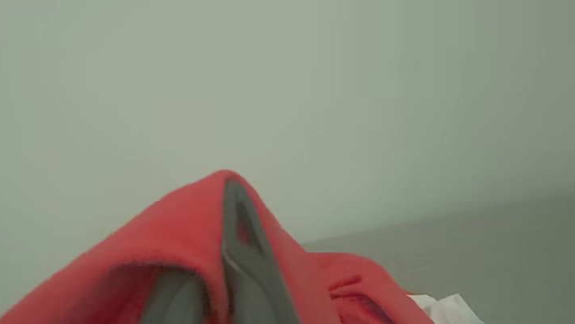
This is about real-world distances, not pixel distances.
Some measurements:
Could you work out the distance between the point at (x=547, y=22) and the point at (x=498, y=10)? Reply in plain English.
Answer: Roughly 12.1 centimetres in a straight line.
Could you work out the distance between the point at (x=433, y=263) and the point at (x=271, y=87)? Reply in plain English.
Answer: Roughly 35.7 centimetres in a straight line.
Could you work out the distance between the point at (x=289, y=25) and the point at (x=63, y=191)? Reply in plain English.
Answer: Roughly 46.1 centimetres in a straight line.
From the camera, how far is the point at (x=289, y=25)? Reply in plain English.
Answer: Somewhere near 65.2 centimetres.
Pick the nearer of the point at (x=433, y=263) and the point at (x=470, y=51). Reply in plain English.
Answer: Pretty sure it's the point at (x=433, y=263).
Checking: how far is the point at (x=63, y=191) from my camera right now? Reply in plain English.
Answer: Roughly 60.3 centimetres.
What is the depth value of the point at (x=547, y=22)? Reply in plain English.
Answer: Approximately 82.7 centimetres.
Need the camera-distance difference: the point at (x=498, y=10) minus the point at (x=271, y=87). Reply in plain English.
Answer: The point at (x=498, y=10) is 10.4 centimetres farther back.
